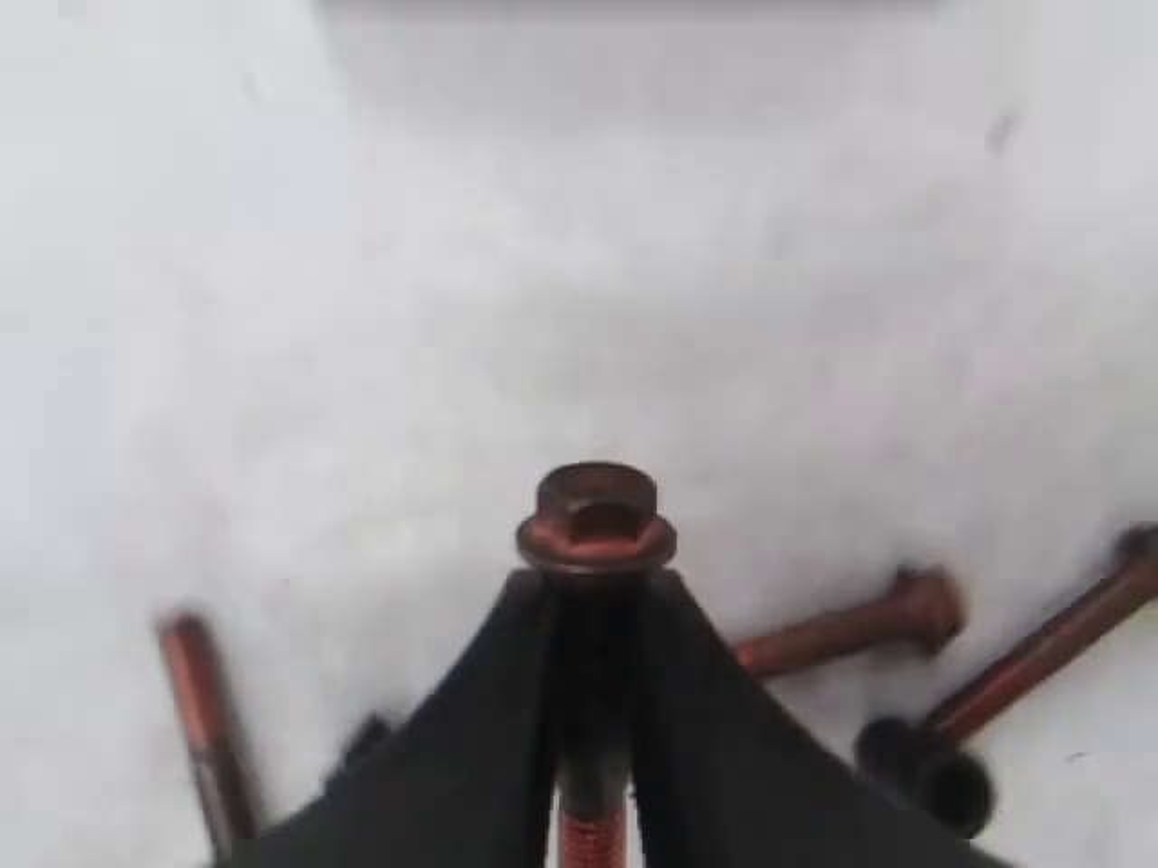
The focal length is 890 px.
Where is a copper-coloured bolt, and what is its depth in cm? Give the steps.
Pixel: (918, 610)
Edge pixels: (767, 632), (962, 604)
Apparent size = √((962 − 767)² + (632 − 604)²) = 197 px
Physical size ≈ 4.5 cm
Depth = focal length × physical size / apparent size = 890 × 4.5 / 197 = 20.3 cm
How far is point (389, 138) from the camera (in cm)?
20.6
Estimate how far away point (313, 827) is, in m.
0.062
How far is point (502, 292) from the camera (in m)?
0.208
